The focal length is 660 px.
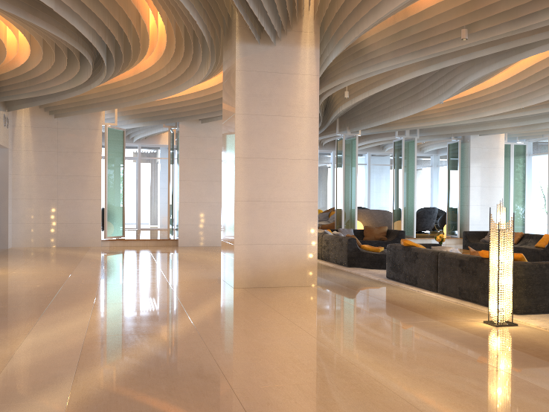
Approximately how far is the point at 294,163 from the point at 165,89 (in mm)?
5440

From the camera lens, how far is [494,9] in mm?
8316

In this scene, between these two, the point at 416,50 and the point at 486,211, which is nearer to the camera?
the point at 416,50

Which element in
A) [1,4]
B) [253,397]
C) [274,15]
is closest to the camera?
[253,397]

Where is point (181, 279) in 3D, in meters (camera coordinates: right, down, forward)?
(-1.49, 1.17, 10.65)

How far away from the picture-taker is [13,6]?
830 centimetres

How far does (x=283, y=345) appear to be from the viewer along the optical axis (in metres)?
5.62

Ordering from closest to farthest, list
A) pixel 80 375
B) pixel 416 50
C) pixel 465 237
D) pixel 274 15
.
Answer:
pixel 80 375 < pixel 274 15 < pixel 416 50 < pixel 465 237

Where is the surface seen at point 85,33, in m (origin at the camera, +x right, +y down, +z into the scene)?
(-2.60, -2.38, 9.36)

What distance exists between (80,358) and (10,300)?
357 centimetres

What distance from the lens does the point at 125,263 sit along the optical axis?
13406 millimetres

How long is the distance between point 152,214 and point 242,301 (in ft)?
61.1

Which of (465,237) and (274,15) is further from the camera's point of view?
(465,237)

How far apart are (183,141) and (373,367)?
14723 millimetres

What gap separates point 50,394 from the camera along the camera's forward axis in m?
4.20

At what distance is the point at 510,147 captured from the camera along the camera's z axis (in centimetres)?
2175

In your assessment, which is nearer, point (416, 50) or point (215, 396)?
point (215, 396)

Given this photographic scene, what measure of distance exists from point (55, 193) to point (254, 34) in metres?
11.1

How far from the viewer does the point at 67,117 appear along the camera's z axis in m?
18.5

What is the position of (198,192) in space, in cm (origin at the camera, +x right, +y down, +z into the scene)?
(-214, -37, 1897)

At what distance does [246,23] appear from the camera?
29.7 feet

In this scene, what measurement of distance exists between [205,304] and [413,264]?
333 cm

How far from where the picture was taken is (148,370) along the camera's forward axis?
15.7 ft
